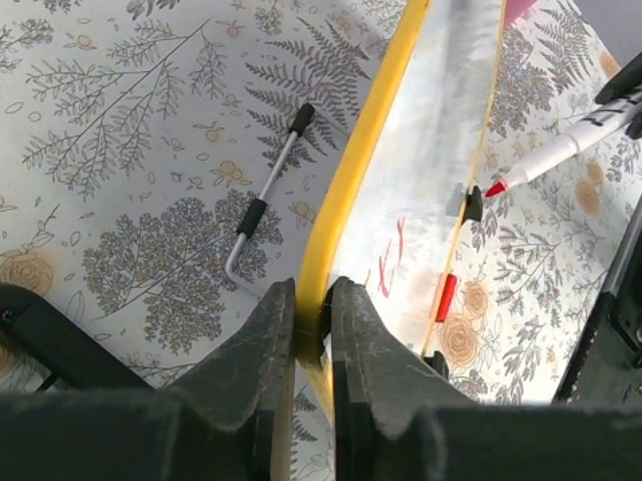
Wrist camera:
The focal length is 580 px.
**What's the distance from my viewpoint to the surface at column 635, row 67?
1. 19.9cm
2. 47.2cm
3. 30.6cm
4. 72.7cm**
1.

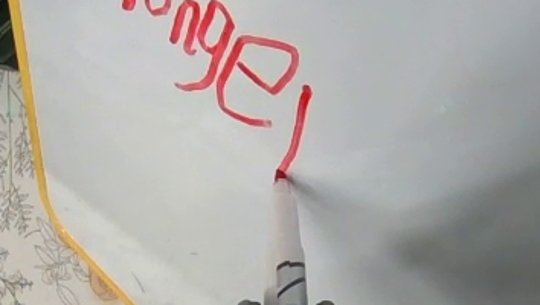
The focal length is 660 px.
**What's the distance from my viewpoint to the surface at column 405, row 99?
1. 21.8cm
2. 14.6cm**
2.

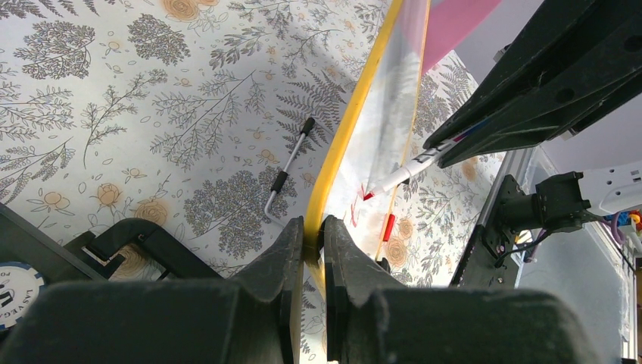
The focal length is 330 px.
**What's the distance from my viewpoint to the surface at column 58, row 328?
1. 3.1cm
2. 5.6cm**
1.

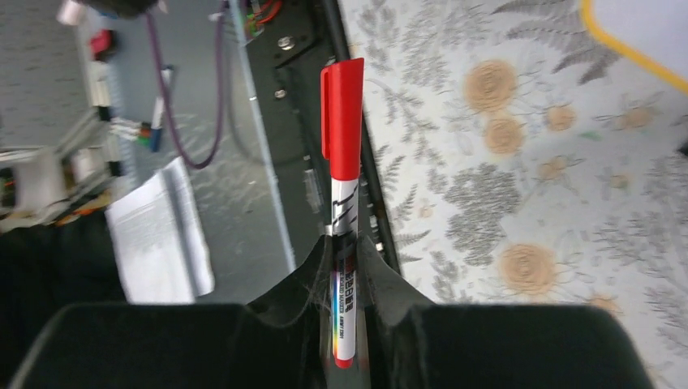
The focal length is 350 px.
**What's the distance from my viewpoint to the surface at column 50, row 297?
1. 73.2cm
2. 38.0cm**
1.

